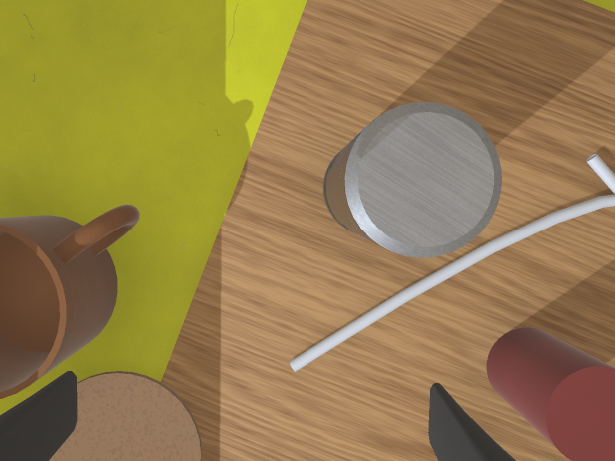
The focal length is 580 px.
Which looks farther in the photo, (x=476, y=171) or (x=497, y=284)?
(x=497, y=284)

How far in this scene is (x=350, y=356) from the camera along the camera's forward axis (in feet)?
1.096

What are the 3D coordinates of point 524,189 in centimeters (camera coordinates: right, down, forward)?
(12.1, -2.3, 33.2)

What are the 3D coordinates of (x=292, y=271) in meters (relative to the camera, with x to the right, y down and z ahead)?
(-0.009, 0.024, 0.330)

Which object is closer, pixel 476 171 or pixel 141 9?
pixel 476 171

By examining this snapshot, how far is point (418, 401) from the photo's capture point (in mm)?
337

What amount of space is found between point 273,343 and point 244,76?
0.152 metres

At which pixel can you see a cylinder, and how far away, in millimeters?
(569,396), 260 millimeters

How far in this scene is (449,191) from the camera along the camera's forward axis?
0.196 m

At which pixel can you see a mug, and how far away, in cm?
(2, 299), 32.3 cm

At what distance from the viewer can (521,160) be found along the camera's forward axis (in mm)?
331

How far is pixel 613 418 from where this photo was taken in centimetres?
26.1

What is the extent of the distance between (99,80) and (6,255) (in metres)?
0.113

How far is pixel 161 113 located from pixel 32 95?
74mm

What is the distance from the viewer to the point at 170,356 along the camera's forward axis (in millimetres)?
332

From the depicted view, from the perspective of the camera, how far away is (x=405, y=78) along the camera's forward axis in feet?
1.071

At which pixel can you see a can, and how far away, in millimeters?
(416, 181), 195 millimeters

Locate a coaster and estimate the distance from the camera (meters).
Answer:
(129, 425), 0.328 meters

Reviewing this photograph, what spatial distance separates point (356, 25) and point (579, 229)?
6.64 inches

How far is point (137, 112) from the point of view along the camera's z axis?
0.324m
